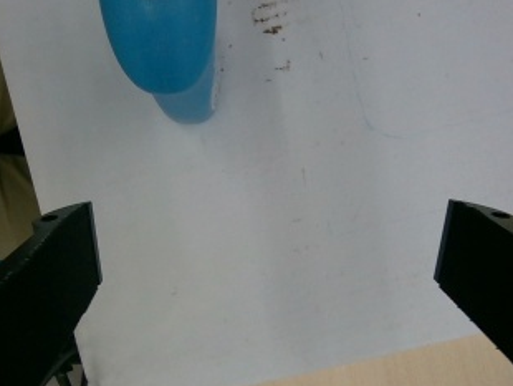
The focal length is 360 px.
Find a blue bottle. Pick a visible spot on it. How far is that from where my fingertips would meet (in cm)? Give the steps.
Where the fingertips would meet: pixel (256, 212), depth ≈ 11.2 cm
Blue bottle: pixel (161, 24), depth ≈ 15.2 cm
Forward = object depth - fingertip depth = 15.2 - 11.2 = 4.0 cm
Right of the fingertips ≈ -3.7 cm
Down from the fingertips ≈ -7.7 cm
Straight-line distance = sqrt(forward^2 + right^2 + down^2) = sqrt(4.0^2 + (-3.7)^2 + (-7.7)^2) = 9.4 cm
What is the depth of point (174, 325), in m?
0.329
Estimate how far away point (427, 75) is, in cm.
31.7
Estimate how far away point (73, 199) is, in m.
0.322
